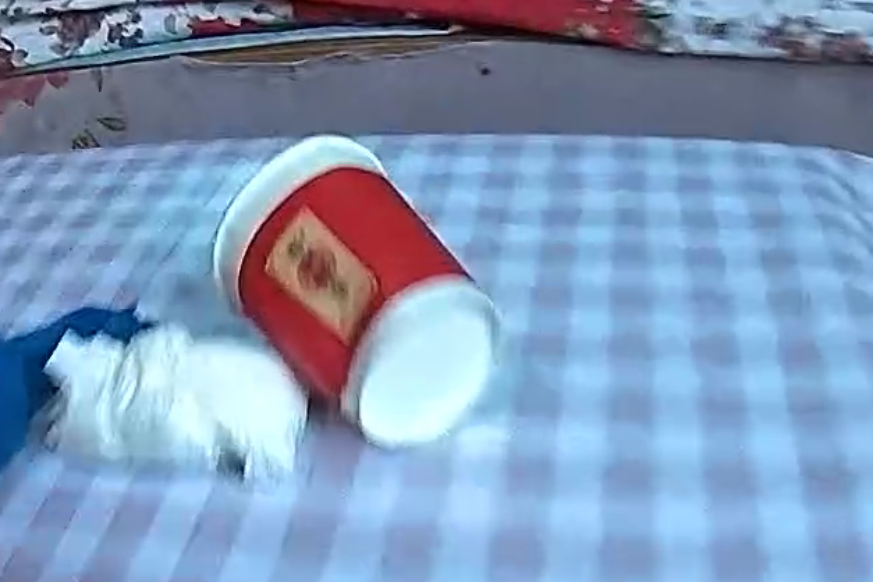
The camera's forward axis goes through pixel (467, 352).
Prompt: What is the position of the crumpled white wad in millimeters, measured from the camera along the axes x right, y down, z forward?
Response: (-88, 6, 237)

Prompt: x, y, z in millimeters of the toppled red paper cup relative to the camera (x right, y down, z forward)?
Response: (-34, -21, 236)

